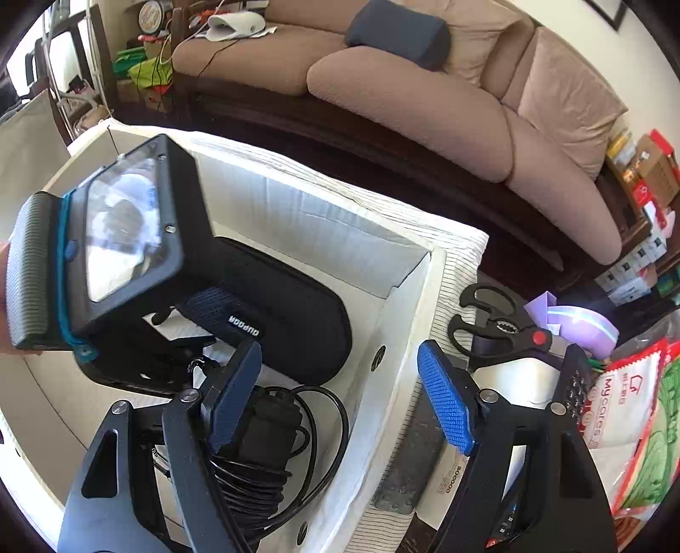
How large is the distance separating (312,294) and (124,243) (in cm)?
13.0

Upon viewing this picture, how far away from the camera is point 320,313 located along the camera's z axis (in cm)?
18.6

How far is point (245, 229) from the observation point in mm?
258

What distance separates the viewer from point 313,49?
616 mm

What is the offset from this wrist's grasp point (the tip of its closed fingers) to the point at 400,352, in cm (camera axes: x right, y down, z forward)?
(3.7, 1.1, 2.4)

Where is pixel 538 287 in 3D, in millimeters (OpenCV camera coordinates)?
(917, 59, 946)

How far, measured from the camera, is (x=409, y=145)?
67.1 centimetres

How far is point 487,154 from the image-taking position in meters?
0.580

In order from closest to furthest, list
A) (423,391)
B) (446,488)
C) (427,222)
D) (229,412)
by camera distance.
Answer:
(229,412)
(446,488)
(423,391)
(427,222)

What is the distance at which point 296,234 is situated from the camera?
232 millimetres

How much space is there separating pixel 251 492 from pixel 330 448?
90 millimetres

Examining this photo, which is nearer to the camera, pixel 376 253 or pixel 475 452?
pixel 475 452

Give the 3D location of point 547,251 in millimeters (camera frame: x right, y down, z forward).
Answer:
(823, -91, 786)

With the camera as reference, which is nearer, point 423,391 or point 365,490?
point 365,490

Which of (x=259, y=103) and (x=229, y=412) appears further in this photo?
(x=259, y=103)

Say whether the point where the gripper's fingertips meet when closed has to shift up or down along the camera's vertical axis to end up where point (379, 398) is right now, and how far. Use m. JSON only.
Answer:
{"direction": "down", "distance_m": 0.040}

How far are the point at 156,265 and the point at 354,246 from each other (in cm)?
16.0

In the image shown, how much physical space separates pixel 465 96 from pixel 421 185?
36.0cm

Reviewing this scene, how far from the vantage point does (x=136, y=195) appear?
0.281 feet

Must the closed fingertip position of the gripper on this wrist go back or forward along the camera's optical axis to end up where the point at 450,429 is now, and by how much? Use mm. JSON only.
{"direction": "back", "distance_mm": 58}

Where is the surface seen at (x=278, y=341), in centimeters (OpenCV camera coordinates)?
(-4.2, 4.7, 17.9)

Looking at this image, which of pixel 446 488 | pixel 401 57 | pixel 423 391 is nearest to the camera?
pixel 446 488

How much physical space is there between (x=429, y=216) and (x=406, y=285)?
12.8cm

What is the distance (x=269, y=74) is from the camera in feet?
1.942

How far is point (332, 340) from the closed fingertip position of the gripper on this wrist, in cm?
5.9

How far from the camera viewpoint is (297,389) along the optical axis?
0.584 feet

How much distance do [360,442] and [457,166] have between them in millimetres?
745
